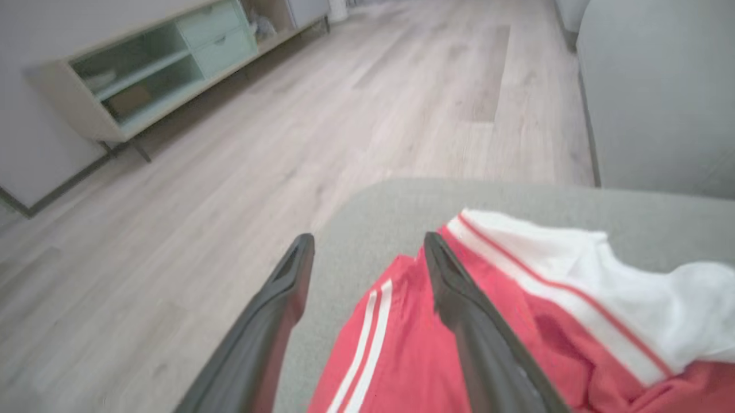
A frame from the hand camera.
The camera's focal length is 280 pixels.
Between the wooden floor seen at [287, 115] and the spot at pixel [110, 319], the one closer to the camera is the spot at pixel [110, 319].
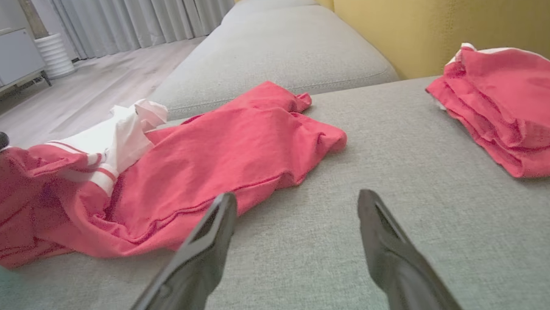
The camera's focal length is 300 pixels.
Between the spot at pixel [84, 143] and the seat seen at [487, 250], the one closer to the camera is the seat seen at [487, 250].
